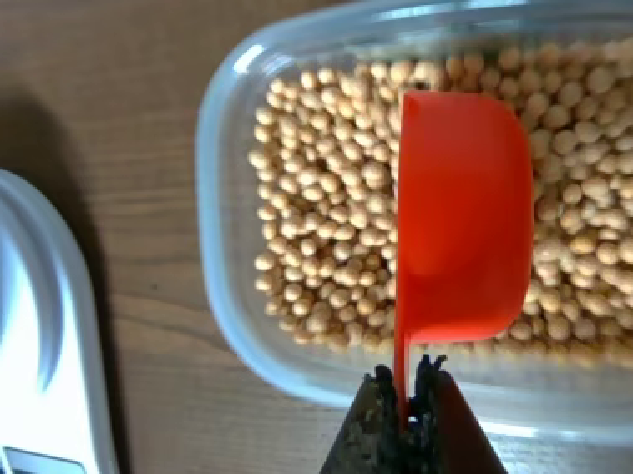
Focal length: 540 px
Input: From this vantage point, how far off is the spot at pixel (558, 217)?
Output: 14.9 cm
Input: Could you work out the distance between the spot at pixel (588, 154) and the spot at pixel (161, 271)?
Output: 22.1 cm
Input: Checking: how far is the spot at pixel (384, 65) from the spot at pixel (558, 217)?
Output: 6.9 cm
Input: Depth estimate for the spot at pixel (384, 65), please.
Output: 16.3 cm
Input: Is the spot at pixel (238, 151) less than 7 cm out from the lens?
Output: No
Input: From where this photo was taken, how far away is the spot at pixel (588, 154)?
Output: 14.3 cm
